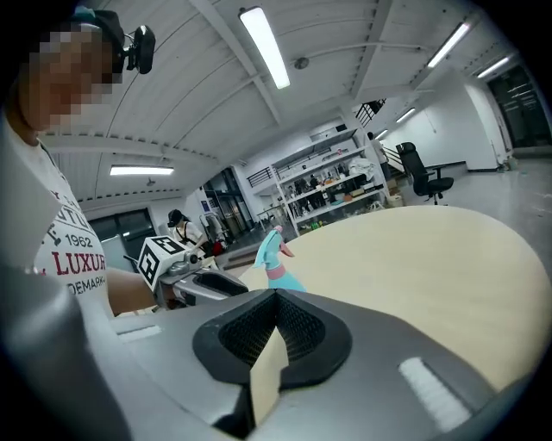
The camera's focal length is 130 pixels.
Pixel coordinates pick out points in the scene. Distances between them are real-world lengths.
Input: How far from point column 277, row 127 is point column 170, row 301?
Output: ~3.49 m
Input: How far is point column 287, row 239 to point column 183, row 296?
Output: ~3.15 m
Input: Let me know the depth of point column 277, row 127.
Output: ~2.67 m
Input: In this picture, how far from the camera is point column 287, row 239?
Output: ~3.26 m
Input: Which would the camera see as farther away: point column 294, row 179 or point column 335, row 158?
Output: Point column 294, row 179
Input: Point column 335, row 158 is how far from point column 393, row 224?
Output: ~2.11 m
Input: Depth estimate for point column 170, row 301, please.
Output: ~0.15 m
